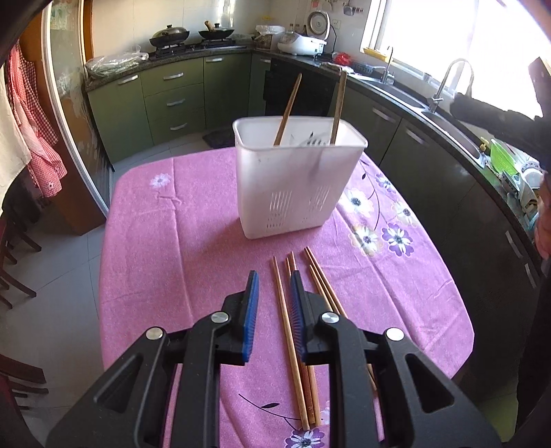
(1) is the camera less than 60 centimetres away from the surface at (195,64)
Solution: no
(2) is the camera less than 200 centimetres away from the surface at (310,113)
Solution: yes
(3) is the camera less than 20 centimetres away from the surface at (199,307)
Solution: no
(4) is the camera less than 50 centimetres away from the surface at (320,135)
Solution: yes
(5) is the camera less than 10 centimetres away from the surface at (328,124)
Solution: no
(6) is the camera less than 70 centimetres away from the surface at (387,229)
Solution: yes
